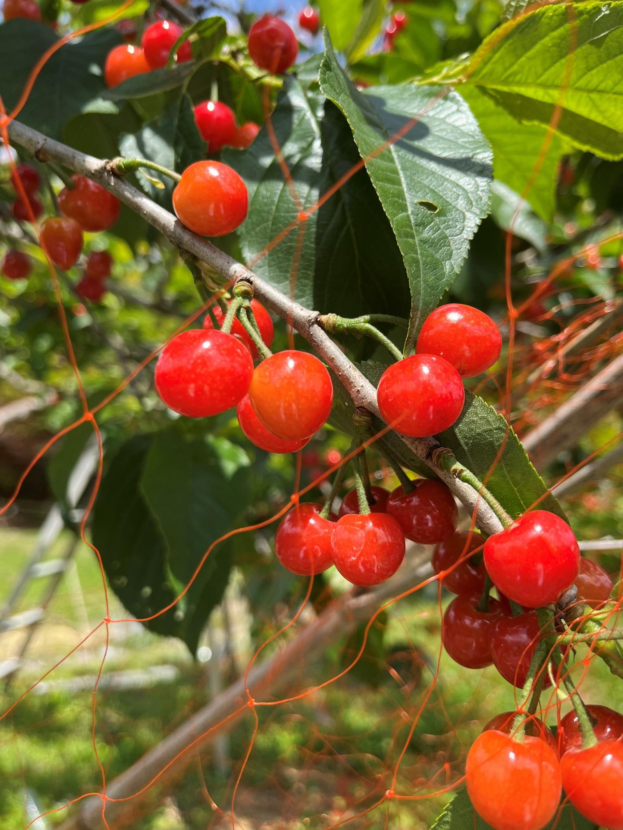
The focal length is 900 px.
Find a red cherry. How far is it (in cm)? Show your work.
Location: (533, 559)
Endpoints: (500, 590), (568, 525)
Span in pixels = √((568 − 500)² + (590 − 525)²) = 94 px
True span ≈ 1.9 cm
Depth = focal length × true span ÷ span in pixels = 900 × 1.9 ÷ 94 = 18.2 cm
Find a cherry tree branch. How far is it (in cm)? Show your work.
Location: (261, 290)
Endpoints: (11, 121), (500, 523)
Span in pixels = √((500 − 11)² + (523 − 121)²) = 633 px
True span ≈ 14.9 cm
Depth = focal length × true span ÷ span in pixels = 900 × 14.9 ÷ 633 = 21.2 cm
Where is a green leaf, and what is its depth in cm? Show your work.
Location: (419, 176)
Endpoints: (327, 41), (452, 281)
Span in pixels = √((452 − 327)² + (281 − 41)²) = 271 px
True span ≈ 7.1 cm
Depth = focal length × true span ÷ span in pixels = 900 × 7.1 ÷ 271 = 23.6 cm
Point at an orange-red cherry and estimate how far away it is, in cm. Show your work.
Location: (203, 373)
Endpoints: (155, 385), (252, 360)
Span in pixels = √((252 − 155)² + (385 − 360)²) = 100 px
True span ≈ 2.2 cm
Depth = focal length × true span ÷ span in pixels = 900 × 2.2 ÷ 100 = 19.8 cm
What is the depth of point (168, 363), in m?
0.201
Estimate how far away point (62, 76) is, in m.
0.322
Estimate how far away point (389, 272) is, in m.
0.265
